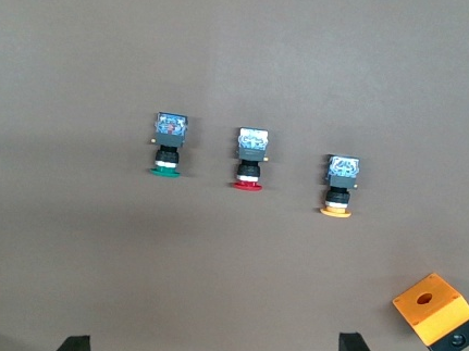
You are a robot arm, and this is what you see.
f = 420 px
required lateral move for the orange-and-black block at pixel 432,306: right
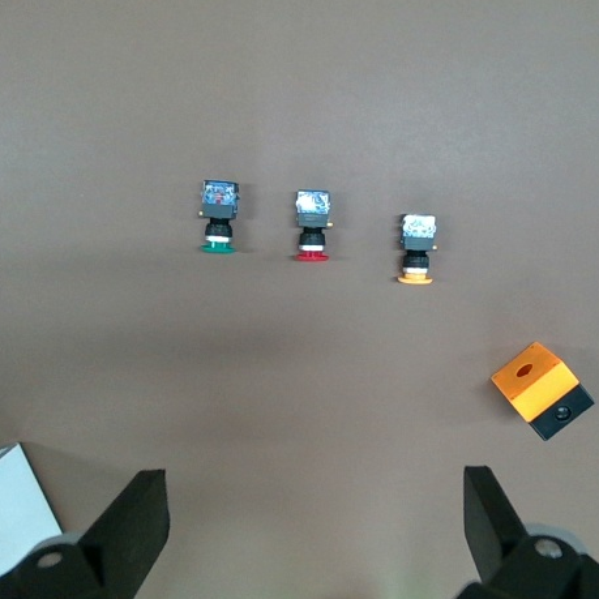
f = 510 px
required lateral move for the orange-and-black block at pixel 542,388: right
